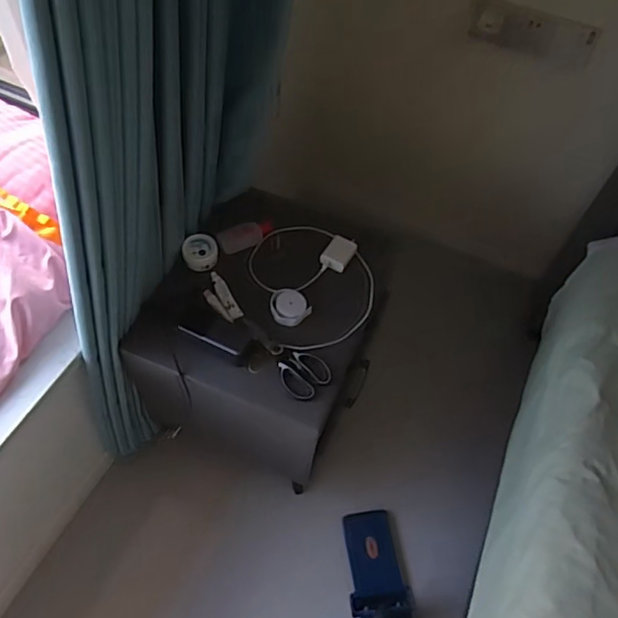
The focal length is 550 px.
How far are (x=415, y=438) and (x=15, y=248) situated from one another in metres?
1.197

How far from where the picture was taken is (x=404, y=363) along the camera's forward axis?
5.629 ft

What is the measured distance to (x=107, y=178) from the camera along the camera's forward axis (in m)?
0.700

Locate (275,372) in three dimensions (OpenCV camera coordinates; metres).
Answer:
(-0.058, 0.110, 0.944)

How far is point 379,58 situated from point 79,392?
1.215 m

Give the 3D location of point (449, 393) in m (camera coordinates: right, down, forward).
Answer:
(0.410, 0.249, 1.603)

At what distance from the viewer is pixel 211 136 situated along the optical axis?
0.965 m

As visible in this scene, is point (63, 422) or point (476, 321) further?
point (476, 321)

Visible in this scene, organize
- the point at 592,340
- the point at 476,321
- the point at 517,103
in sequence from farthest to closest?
1. the point at 476,321
2. the point at 517,103
3. the point at 592,340

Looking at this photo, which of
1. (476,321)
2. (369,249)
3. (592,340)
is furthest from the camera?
(369,249)

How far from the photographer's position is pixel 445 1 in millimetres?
1432

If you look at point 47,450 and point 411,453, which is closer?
point 47,450

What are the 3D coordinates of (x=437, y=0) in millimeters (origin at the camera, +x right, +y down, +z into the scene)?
(330, -792, 1441)

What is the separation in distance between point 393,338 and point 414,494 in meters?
0.480

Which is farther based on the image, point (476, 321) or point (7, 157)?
point (476, 321)

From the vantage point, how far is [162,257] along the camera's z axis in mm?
1006

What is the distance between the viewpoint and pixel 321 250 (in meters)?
1.074

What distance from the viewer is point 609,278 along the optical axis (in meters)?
1.079

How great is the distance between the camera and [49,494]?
1.067 meters

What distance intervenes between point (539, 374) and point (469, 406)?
0.507 meters

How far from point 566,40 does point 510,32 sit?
0.452ft

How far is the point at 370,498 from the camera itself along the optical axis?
1641mm

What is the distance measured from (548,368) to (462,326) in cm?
55.2
